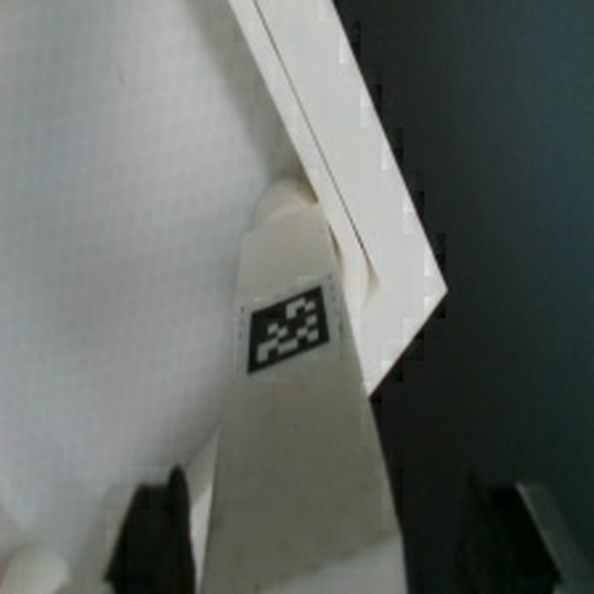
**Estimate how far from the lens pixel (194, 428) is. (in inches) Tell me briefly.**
About 8.1 inches from the camera.

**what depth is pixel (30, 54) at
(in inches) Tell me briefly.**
Estimated at 6.6 inches.

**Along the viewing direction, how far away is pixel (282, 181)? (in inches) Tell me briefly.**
Maybe 7.1 inches.

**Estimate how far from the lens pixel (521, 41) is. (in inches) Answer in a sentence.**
Its depth is about 7.2 inches.

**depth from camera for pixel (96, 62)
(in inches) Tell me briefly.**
About 6.7 inches.

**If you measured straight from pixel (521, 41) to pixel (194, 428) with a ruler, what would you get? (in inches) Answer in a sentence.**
That's roughly 7.1 inches.

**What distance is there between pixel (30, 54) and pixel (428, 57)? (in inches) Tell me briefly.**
Roughly 6.4 inches in a straight line.

